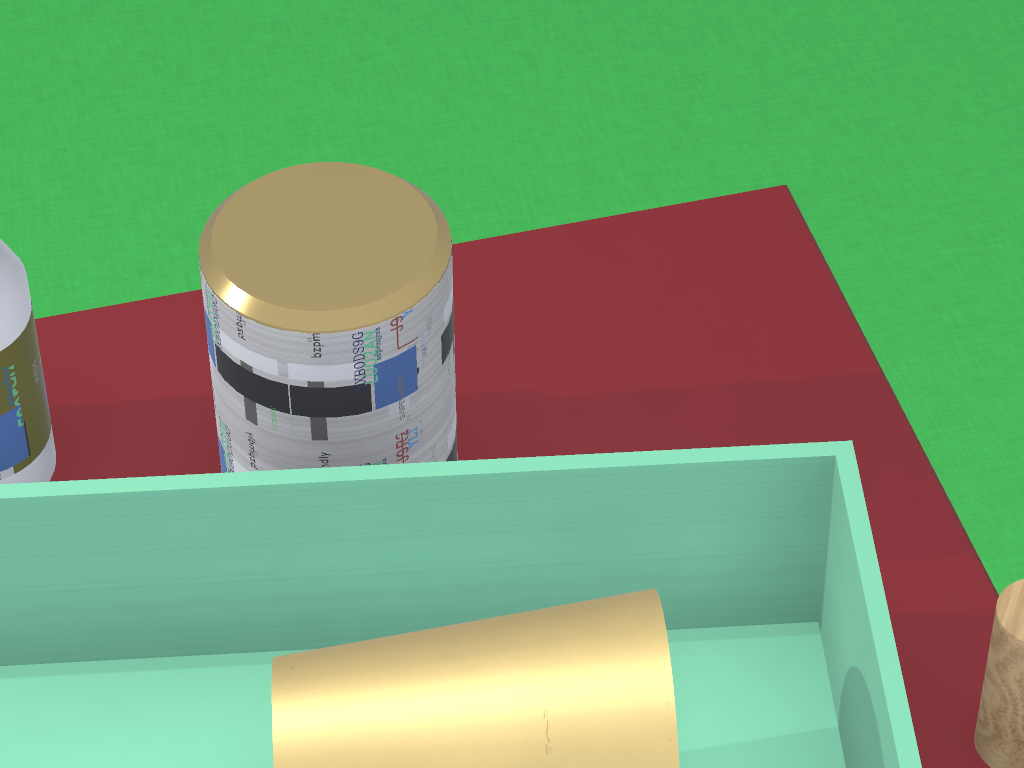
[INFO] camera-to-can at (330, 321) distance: 82.0 centimetres
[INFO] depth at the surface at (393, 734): 75.2 centimetres
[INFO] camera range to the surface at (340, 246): 84.0 centimetres
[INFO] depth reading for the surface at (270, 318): 82.2 centimetres
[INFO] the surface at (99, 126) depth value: 251.8 centimetres
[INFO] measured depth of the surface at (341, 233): 84.4 centimetres
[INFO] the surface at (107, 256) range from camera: 239.6 centimetres
